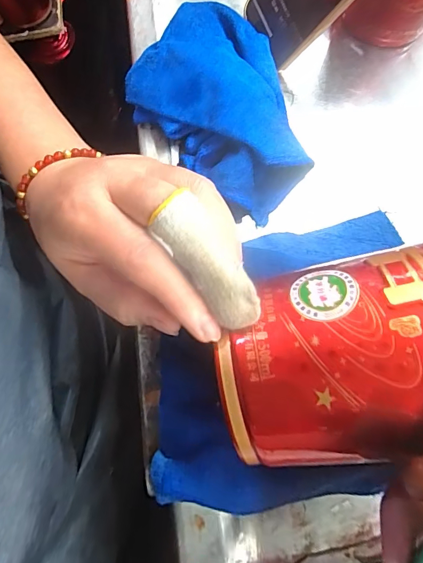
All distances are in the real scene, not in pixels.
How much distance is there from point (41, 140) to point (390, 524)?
25.9 centimetres

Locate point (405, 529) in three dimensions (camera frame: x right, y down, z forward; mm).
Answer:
(77, 89, 202)

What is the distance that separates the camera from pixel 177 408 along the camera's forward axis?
0.236 metres

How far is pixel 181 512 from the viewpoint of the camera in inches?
10.44

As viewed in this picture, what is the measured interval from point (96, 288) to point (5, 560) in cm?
13.3

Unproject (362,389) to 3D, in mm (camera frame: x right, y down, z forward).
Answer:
(55, 33, 170)

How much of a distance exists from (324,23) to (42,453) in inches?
12.30

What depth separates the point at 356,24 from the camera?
0.284 m

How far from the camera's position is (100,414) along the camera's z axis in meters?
0.332

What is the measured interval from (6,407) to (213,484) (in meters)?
0.104

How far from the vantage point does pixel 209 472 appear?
0.223 metres

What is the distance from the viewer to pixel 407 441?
18.6cm

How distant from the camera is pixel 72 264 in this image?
20.9 centimetres

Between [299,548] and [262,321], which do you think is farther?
[299,548]

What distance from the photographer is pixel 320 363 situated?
0.565 ft

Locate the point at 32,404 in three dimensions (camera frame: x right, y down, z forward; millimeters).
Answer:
(-94, 55, 233)

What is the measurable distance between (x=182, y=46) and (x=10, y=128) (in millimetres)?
137

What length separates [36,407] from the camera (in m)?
0.234

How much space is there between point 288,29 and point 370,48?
8.5cm
